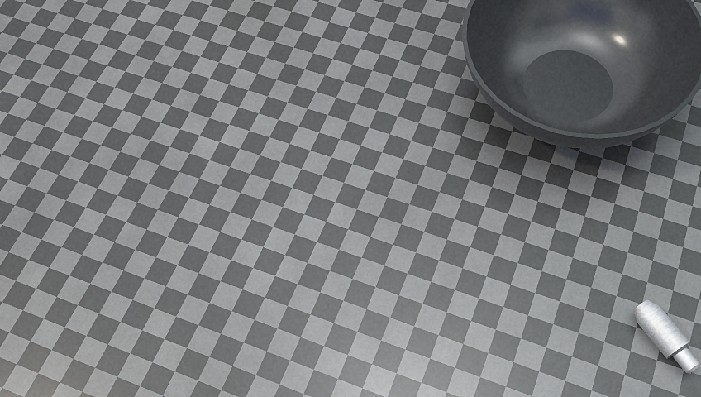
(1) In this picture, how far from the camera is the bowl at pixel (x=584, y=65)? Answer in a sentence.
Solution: The z-distance from the camera to the bowl at pixel (x=584, y=65) is 582 millimeters.
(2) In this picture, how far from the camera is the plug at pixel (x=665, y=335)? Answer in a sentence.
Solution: The z-distance from the camera to the plug at pixel (x=665, y=335) is 473 millimeters.
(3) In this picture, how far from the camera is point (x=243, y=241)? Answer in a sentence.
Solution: The z-distance from the camera to point (x=243, y=241) is 533 millimeters.
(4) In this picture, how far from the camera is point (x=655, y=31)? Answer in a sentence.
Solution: The z-distance from the camera to point (x=655, y=31) is 563 millimeters.
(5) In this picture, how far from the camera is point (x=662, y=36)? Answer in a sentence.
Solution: The z-distance from the camera to point (x=662, y=36) is 559 millimeters.
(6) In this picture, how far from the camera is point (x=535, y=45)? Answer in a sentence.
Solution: The z-distance from the camera to point (x=535, y=45) is 590 millimeters.
